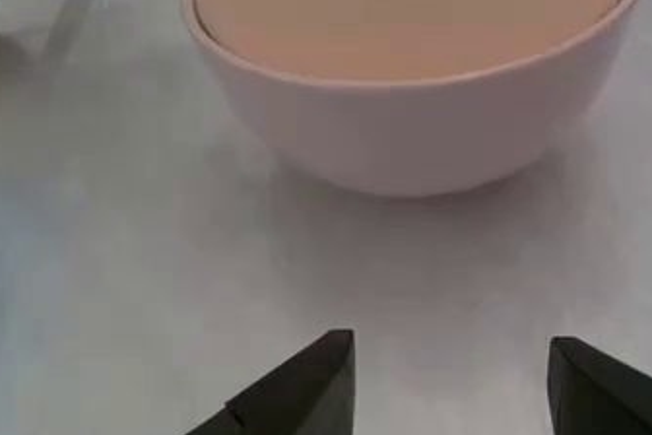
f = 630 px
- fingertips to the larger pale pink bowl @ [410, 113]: 11.7 cm.
